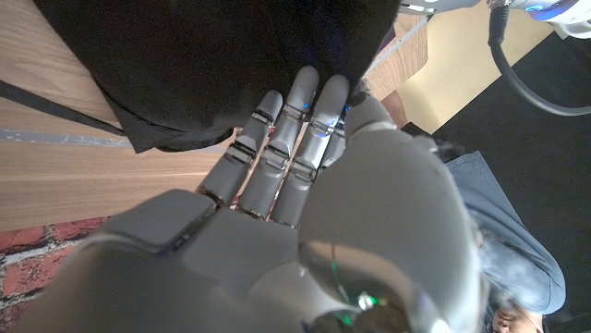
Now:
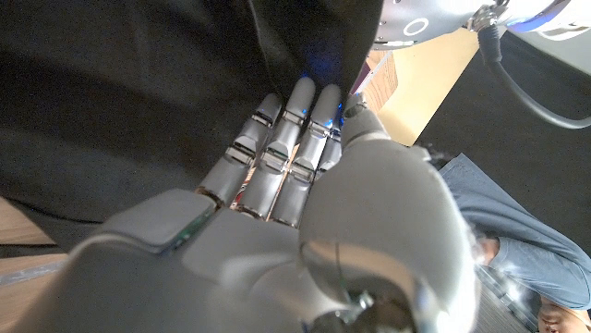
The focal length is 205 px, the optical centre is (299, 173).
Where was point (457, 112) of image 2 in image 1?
[490, 109]
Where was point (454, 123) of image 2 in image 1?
[483, 120]
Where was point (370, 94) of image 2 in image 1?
[394, 64]
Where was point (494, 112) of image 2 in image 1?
[529, 117]
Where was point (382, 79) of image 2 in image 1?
[410, 50]
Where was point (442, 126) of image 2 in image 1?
[470, 120]
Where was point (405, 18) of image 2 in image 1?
out of view
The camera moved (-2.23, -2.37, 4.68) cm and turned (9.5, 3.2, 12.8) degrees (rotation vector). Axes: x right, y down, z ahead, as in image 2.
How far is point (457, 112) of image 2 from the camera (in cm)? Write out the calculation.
Match in image 1: (490, 109)
Lens distortion: small
Corrected for the turn = (490, 109) rotated by (-9.5, -3.2, -12.8) degrees = (448, 111)
Shift in x = 448 - 457 = -9 px, too small to triangulate
Depth by eye ≈ 146.2 cm
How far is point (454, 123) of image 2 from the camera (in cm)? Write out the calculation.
Match in image 1: (483, 120)
Lens distortion: small
Corrected for the turn = (483, 120) rotated by (-9.5, -3.2, -12.8) degrees = (445, 122)
Shift in x = 445 - 454 = -9 px, too small to triangulate
Depth by eye ≈ 147.4 cm
